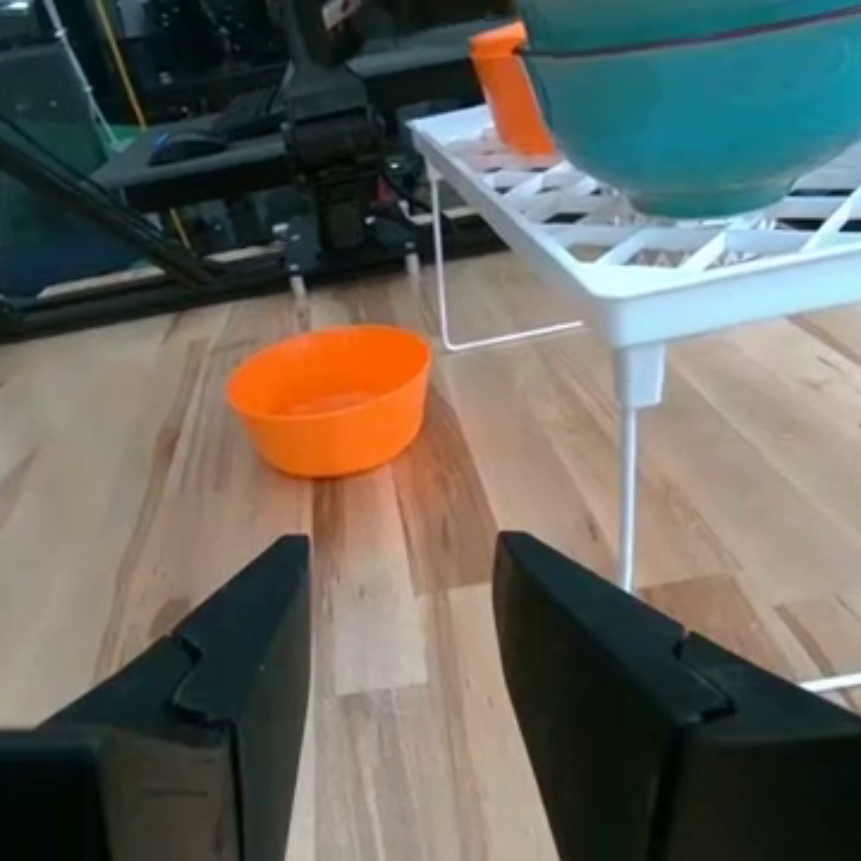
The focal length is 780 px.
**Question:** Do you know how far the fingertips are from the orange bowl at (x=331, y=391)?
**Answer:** 39.7 cm

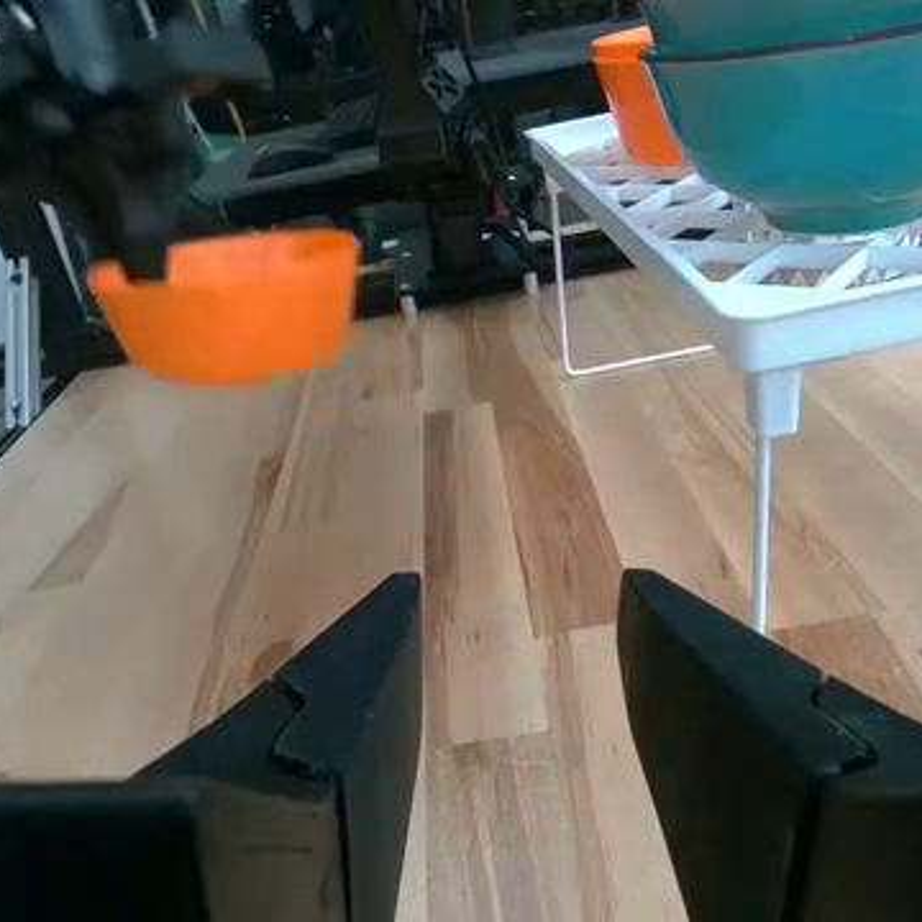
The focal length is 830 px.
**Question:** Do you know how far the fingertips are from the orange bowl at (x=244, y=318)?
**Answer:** 29.0 cm

